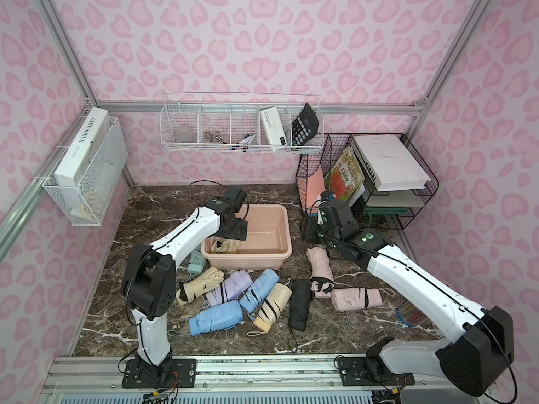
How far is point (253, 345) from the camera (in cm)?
79.9
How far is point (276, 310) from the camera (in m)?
0.829
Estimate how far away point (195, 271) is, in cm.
94.0
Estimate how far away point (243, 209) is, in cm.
77.4
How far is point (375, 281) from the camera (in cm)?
92.6
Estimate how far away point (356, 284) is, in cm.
92.0
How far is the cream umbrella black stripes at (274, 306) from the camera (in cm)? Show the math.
Opposite edges: (260, 329), (287, 284)
Actual size ≈ 16.2 cm
Size in pixels = sqrt((287 - 260)^2 + (329 - 284)^2) = 52 px
Focal length ≈ 260 px
Depth = focal length * actual size / size in pixels = 260 * 16.2 / 52 = 81.0 cm
